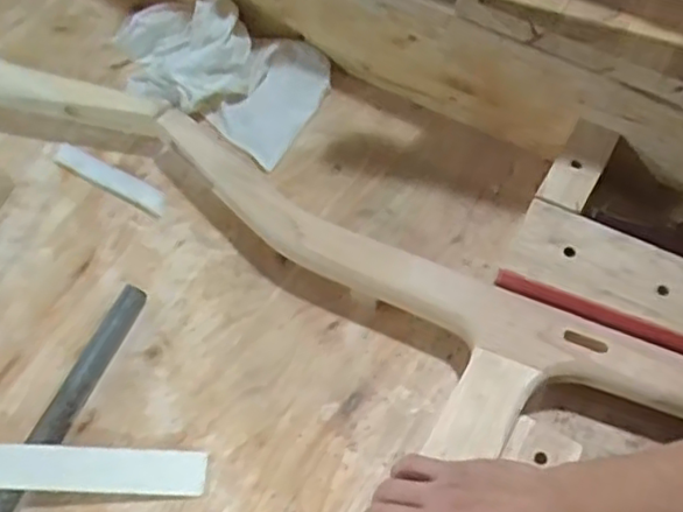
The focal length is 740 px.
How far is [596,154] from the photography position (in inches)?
25.90

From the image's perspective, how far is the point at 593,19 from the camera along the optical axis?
563 mm

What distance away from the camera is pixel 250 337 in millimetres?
629

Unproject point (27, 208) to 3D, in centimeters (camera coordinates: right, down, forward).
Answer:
(-29.6, -4.5, 70.9)

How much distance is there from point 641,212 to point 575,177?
117 millimetres

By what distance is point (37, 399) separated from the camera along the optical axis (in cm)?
63.2

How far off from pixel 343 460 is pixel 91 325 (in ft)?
0.830

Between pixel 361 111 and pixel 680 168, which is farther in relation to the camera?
pixel 361 111

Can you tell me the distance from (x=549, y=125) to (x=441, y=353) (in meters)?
0.230

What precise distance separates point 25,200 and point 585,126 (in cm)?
52.3

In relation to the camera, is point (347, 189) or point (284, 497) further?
point (347, 189)

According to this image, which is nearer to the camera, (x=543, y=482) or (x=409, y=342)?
(x=543, y=482)

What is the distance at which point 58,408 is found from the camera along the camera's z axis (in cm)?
59.3

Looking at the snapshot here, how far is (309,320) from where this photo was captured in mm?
638

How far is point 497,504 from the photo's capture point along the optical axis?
1.521ft

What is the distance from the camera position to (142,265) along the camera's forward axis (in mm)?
674

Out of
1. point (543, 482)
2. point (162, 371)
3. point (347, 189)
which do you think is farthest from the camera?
point (347, 189)

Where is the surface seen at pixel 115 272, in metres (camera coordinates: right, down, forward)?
(-0.202, 0.015, 0.672)

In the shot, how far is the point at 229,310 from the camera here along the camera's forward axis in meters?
0.642

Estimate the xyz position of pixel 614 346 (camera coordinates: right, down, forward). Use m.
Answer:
(0.207, 0.069, 0.554)

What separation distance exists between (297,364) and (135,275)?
0.572 feet

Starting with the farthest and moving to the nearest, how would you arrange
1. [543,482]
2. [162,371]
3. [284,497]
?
[162,371]
[284,497]
[543,482]

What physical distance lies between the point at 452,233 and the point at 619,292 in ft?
0.553
